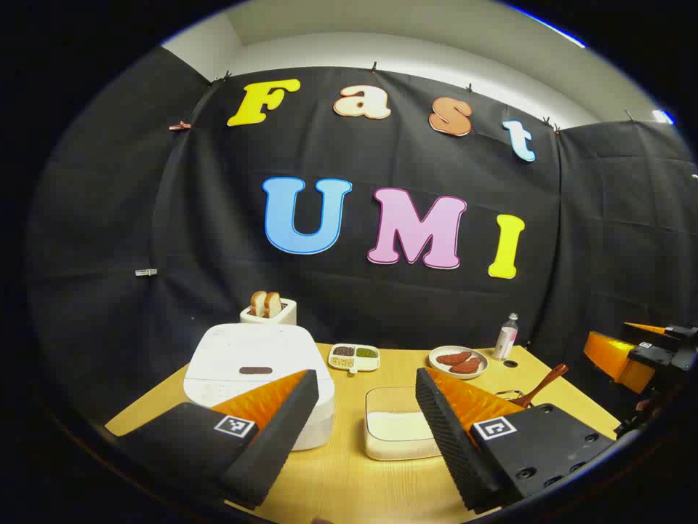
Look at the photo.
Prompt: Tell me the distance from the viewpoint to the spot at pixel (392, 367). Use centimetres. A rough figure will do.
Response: 60 cm

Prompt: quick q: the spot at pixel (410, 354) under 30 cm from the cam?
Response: no

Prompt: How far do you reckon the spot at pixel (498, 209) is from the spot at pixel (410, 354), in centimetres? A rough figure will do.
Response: 69 cm

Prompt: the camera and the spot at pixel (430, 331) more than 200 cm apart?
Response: no

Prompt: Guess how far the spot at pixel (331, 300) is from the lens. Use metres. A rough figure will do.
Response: 0.82 m

